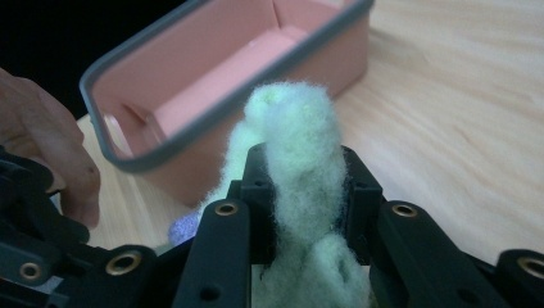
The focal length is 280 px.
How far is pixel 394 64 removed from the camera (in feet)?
0.96

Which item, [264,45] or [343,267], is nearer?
[343,267]

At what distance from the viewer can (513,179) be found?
19.4cm

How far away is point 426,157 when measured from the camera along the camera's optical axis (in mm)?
223

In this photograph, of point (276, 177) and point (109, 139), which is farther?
point (109, 139)

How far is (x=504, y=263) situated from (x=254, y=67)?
34.1 cm

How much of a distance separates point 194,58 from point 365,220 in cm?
34.0

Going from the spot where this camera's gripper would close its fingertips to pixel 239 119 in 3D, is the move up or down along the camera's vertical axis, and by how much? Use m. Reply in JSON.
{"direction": "up", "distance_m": 0.033}

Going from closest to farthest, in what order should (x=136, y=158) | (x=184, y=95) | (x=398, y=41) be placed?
1. (x=136, y=158)
2. (x=398, y=41)
3. (x=184, y=95)

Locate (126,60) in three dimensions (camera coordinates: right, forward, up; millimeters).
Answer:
(-167, 319, 107)

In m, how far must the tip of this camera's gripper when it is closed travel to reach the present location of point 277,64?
0.12

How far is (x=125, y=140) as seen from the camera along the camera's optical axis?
26.7 centimetres

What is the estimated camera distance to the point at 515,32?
0.886 feet

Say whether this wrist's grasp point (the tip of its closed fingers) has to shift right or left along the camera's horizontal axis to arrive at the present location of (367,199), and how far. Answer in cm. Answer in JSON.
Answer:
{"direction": "right", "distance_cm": 1.7}

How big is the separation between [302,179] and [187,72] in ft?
1.08

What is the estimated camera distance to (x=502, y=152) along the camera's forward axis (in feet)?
0.68

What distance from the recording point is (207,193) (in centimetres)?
25.6

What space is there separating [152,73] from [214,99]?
82mm

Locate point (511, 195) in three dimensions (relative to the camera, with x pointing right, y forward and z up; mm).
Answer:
(164, 189, -29)

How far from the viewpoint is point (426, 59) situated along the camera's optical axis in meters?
0.28

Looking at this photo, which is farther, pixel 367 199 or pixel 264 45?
pixel 264 45

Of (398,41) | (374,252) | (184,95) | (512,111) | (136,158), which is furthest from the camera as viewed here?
(184,95)

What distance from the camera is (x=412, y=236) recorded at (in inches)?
2.38

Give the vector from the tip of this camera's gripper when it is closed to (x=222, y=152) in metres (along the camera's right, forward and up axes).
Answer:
(-0.050, 0.121, 0.008)

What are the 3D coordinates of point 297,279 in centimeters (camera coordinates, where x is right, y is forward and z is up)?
(0.7, 8.1, -3.7)

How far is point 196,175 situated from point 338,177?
0.17 m

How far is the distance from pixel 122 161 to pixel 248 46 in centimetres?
25.9
